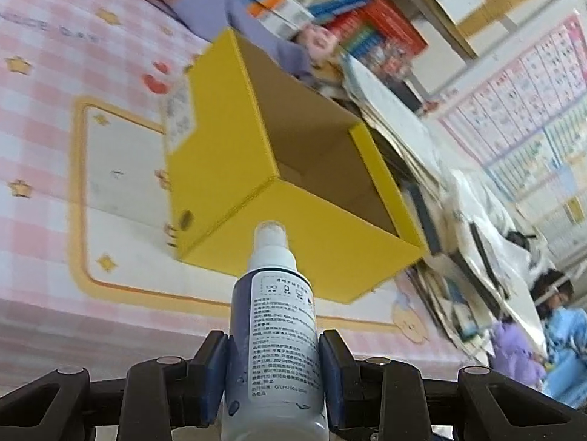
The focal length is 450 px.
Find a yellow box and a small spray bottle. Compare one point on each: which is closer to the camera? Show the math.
Yellow box: at (257, 147), depth ≈ 33.1 cm
Small spray bottle: at (274, 413), depth ≈ 11.1 cm
Depths: 11.1 < 33.1
Answer: small spray bottle
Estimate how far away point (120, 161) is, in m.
0.38
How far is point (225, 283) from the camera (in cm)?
39.5
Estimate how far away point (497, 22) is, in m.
0.93
